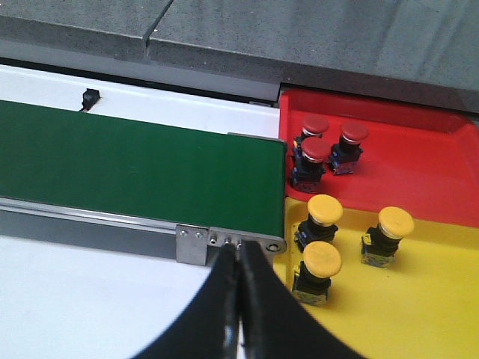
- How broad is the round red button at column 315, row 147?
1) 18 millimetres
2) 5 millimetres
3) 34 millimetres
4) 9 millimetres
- 3)
